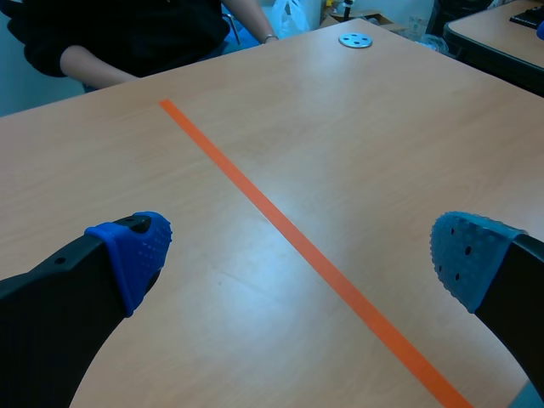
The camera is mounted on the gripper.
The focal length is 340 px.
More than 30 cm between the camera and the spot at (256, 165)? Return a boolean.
true
